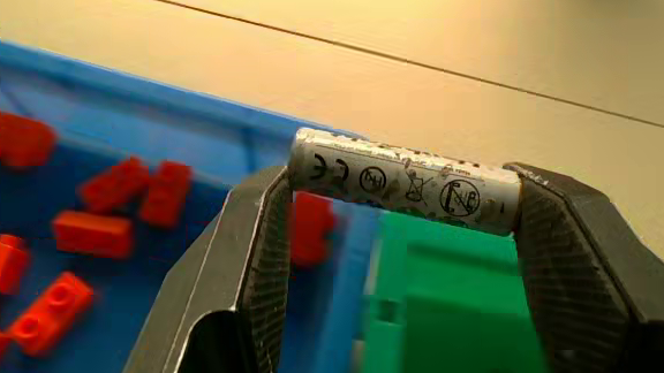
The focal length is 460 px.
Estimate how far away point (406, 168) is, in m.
0.092
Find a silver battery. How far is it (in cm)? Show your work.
Location: (423, 184)
Edges: (290, 156), (518, 205)
Size in pixels = √((518 - 290)² + (205 - 156)²) = 233 px
Actual size ≈ 4.7 cm
Depth = focal length × actual size / size in pixels = 460 × 4.7 / 233 = 9.3 cm
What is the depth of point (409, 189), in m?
0.092
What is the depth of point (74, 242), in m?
0.208
